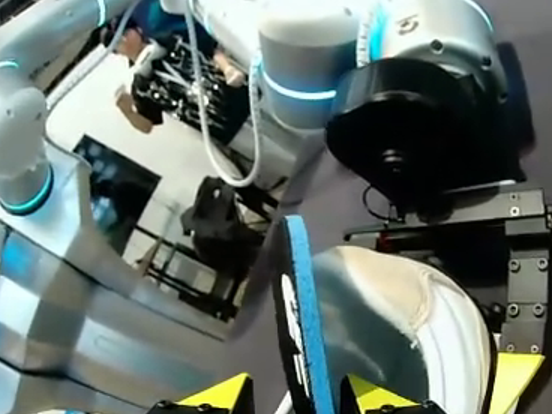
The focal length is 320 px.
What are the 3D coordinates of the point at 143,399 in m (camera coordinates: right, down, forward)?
(-0.315, 0.422, 0.577)

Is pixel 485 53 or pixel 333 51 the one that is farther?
pixel 333 51

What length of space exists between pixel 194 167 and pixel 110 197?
2.962ft

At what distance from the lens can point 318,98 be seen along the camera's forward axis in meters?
0.292

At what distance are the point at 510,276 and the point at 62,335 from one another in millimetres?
655

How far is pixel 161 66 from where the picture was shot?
1.441 meters

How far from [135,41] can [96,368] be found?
150.4 cm

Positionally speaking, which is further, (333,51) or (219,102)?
(219,102)

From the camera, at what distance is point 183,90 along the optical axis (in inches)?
57.76

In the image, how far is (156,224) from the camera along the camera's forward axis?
2744 millimetres

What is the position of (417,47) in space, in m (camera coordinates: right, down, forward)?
(0.084, -0.104, 0.166)

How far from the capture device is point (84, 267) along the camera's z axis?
1.803 feet

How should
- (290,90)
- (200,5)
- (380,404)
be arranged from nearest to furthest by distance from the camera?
1. (380,404)
2. (290,90)
3. (200,5)

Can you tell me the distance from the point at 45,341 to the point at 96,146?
241.2 centimetres

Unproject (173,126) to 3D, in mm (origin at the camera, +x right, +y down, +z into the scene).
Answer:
(-1016, -821, 2970)

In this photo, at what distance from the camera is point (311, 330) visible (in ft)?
0.295

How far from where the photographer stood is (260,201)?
2.461 m

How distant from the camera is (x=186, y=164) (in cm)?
297.6

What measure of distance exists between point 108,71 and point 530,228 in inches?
139.99

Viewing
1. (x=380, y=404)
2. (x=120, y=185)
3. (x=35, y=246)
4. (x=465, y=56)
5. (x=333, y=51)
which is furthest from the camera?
(x=120, y=185)

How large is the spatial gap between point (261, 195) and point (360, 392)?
7.744 ft

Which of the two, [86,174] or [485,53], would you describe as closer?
[485,53]

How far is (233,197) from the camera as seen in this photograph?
7.328 ft
